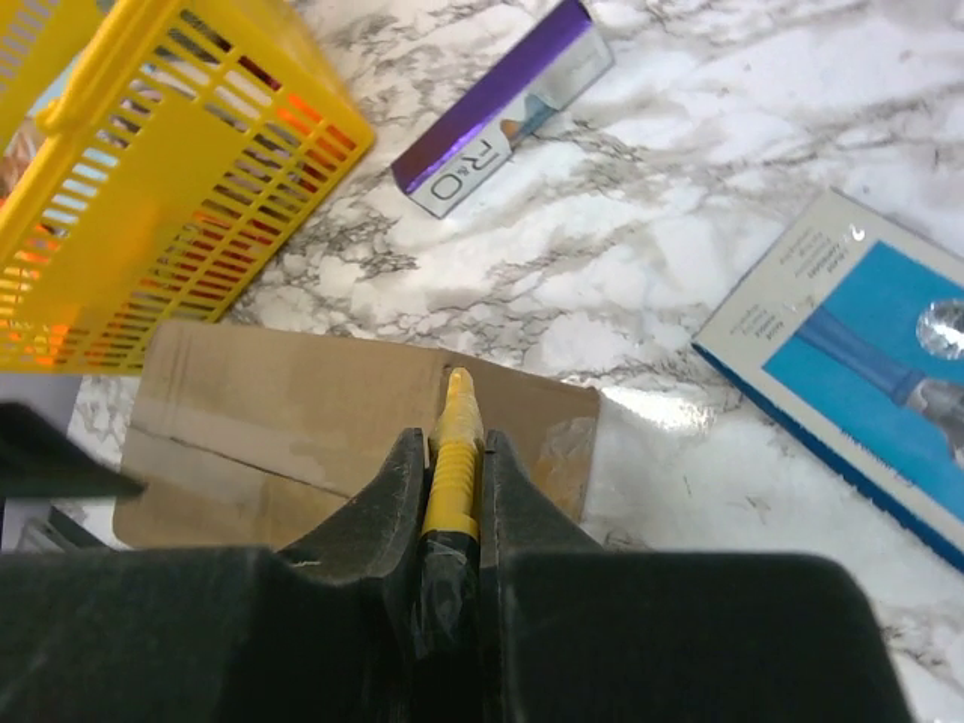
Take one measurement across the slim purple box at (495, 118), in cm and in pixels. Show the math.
Physical size: about 18.3 cm
Endpoints: (412, 198), (593, 26)
Apparent size = sqrt((593 - 412)^2 + (198 - 26)^2) = 250 px
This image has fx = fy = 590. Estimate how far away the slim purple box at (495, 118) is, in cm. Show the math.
Depth = focal length * physical size / apparent size = 590 * 18.3 / 250 = 43.2 cm
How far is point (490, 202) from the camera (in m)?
0.49
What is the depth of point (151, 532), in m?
0.35
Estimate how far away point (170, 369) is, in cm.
36.9
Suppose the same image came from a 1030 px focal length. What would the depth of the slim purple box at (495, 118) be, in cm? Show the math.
Depth = focal length * physical size / apparent size = 1030 * 18.3 / 250 = 75.4 cm
